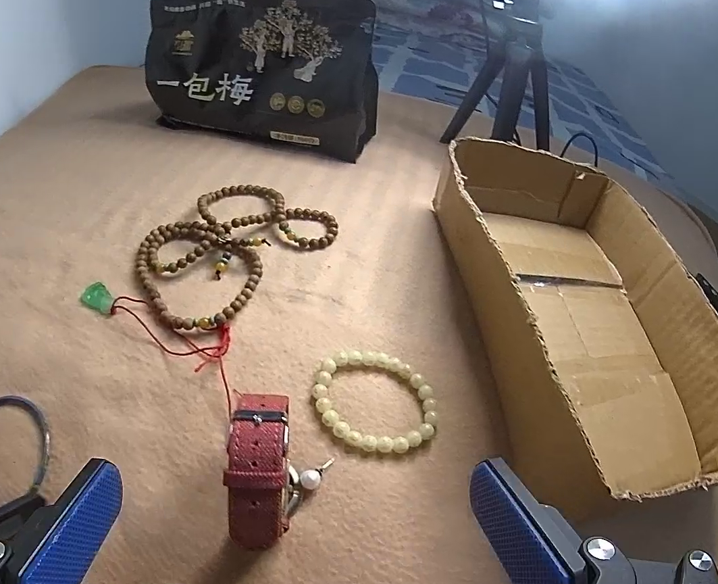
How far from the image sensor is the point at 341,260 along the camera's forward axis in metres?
0.270

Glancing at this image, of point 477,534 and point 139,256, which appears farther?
point 139,256

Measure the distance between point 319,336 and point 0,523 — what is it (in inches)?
7.41

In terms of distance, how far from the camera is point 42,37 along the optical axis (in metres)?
0.390

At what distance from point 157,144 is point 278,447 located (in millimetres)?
350

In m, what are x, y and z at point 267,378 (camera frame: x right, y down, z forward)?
(-0.046, 0.043, 0.202)

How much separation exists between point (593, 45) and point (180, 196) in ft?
5.228

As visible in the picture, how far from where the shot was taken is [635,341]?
0.257 m

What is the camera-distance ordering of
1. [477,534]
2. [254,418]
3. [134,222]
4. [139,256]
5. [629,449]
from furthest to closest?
[134,222] → [139,256] → [629,449] → [477,534] → [254,418]

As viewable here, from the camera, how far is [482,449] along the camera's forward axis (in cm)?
19.1

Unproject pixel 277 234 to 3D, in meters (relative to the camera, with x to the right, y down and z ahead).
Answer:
(-0.055, -0.040, 0.281)

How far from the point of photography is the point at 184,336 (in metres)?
0.212

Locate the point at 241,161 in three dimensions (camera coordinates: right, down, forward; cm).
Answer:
(-10.0, -11.7, 34.5)

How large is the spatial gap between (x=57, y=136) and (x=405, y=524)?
513 millimetres

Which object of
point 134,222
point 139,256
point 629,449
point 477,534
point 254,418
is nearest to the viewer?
point 254,418

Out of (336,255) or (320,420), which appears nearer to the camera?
(320,420)

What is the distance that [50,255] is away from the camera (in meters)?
0.241

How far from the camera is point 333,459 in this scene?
178 millimetres

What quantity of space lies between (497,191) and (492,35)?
0.494ft

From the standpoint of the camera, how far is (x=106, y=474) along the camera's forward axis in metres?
0.083

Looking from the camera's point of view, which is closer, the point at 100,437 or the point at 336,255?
the point at 100,437

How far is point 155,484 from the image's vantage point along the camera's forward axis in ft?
0.509

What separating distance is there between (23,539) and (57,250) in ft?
0.856
